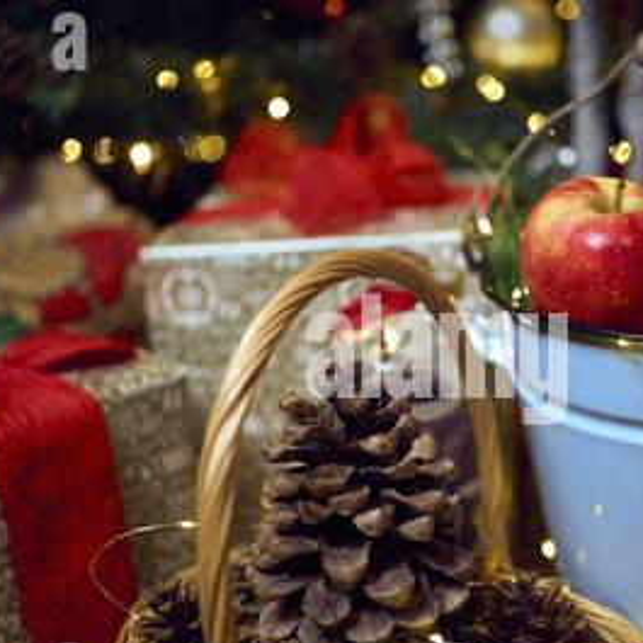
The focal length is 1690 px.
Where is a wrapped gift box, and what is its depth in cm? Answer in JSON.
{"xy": [287, 236], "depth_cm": 103.8}
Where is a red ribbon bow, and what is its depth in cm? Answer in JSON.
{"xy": [331, 171], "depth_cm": 105.3}
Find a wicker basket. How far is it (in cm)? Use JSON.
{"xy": [224, 498], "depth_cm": 70.3}
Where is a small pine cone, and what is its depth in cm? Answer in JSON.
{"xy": [357, 532], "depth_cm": 77.2}
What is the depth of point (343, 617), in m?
0.759
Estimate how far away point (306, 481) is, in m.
0.759
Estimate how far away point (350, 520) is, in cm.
77.1
